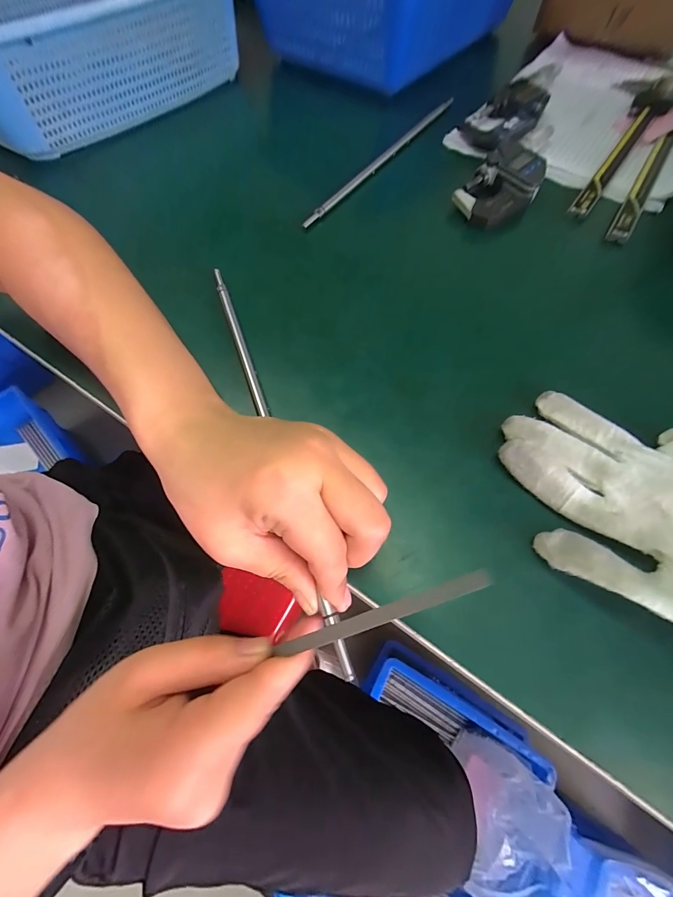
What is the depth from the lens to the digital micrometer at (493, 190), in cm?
29.6
